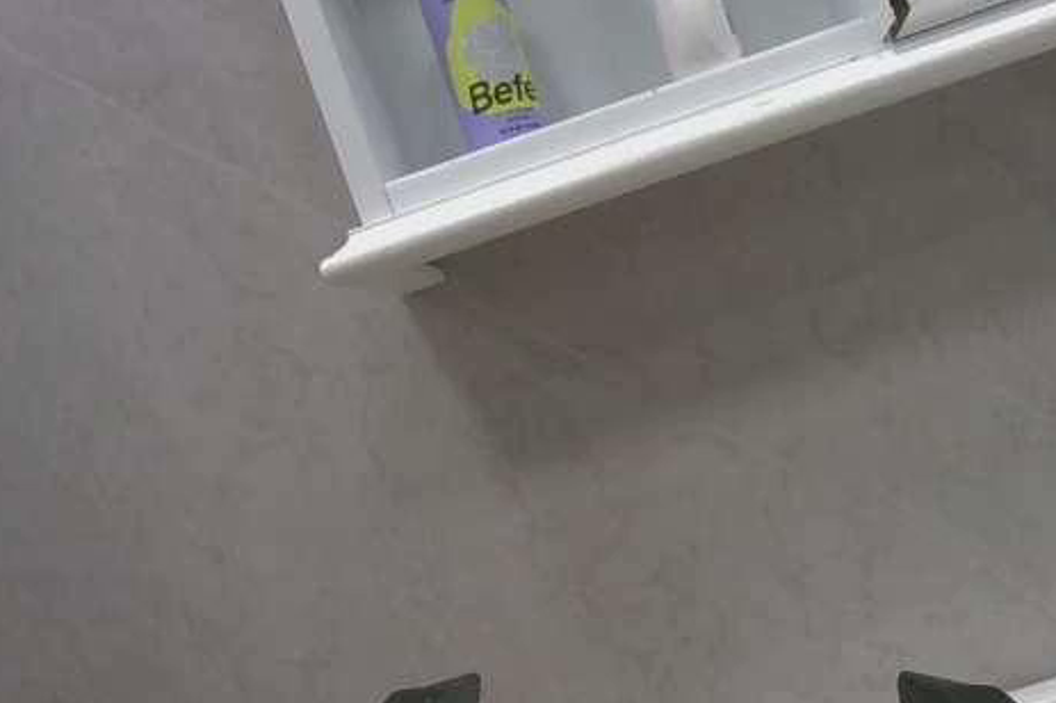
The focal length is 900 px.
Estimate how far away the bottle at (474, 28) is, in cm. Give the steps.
Physical size ≈ 3.1 cm
Edges: (435, 42), (512, 15)
Size in pixels = √((512 - 435)² + (42 - 15)²) = 82 px
Depth = focal length × physical size / size in pixels = 900 × 3.1 / 82 = 34.0 cm
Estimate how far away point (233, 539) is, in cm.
42.1
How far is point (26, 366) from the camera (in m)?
0.407
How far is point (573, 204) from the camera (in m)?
0.310
